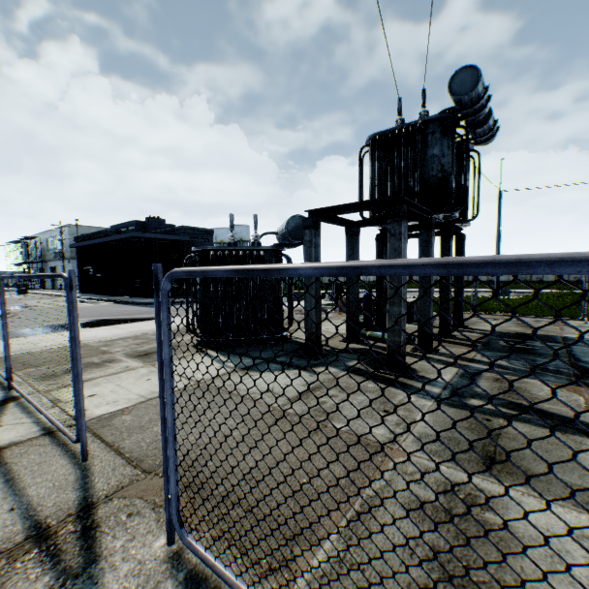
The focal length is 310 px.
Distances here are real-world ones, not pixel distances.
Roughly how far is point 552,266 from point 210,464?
368 cm

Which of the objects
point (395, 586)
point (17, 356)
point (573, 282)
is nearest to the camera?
point (395, 586)

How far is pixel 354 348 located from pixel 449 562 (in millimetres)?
6497

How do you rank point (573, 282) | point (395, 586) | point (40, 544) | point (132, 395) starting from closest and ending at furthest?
point (395, 586) → point (40, 544) → point (132, 395) → point (573, 282)

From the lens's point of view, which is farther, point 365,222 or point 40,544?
point 365,222

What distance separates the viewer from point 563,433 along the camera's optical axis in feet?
13.2

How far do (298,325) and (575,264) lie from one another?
104cm

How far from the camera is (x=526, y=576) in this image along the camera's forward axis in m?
2.14

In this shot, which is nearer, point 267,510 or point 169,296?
point 169,296

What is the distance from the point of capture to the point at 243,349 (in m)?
8.82

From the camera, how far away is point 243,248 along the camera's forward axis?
9.20 meters

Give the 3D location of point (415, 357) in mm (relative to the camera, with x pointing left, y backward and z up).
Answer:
(-2975, -7643, -1570)

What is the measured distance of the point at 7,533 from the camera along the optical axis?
8.49ft

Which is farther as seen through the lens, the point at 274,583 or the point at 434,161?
the point at 434,161

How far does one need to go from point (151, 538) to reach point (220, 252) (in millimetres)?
7120

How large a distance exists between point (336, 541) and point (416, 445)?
1780 mm

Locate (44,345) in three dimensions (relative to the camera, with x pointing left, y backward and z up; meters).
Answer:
(7.87, -9.74, -1.60)

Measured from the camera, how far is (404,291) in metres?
6.41

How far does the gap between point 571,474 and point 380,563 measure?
245cm

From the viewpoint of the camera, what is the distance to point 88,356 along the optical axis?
8255 millimetres

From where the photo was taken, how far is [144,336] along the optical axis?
428 inches

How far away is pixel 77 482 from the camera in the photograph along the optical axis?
10.5 feet

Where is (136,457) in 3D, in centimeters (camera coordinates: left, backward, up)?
(187, -364, -192)
